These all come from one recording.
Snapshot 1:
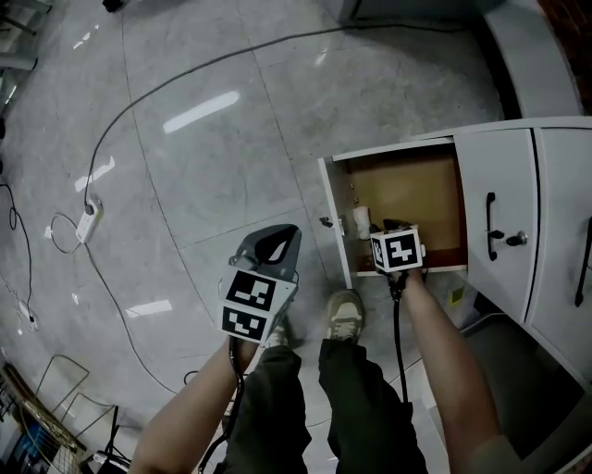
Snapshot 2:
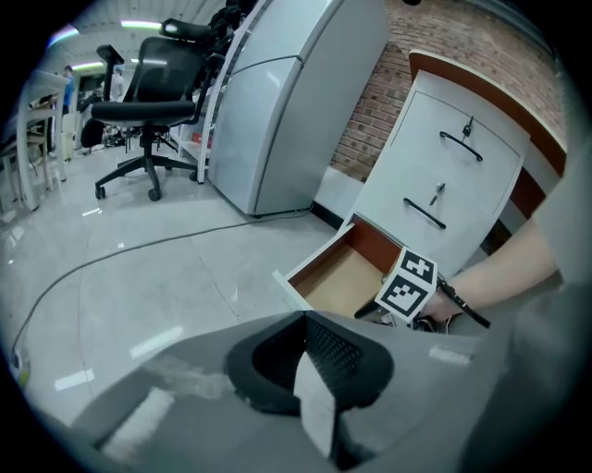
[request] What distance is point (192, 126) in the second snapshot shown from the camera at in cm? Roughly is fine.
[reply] 99 centimetres.
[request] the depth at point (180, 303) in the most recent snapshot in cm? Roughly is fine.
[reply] 26 centimetres.
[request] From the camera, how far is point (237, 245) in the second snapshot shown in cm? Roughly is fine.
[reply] 49 centimetres.
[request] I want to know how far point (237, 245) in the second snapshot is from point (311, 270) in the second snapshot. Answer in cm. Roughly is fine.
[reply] 29 centimetres.
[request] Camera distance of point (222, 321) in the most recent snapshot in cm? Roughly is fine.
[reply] 28 centimetres.
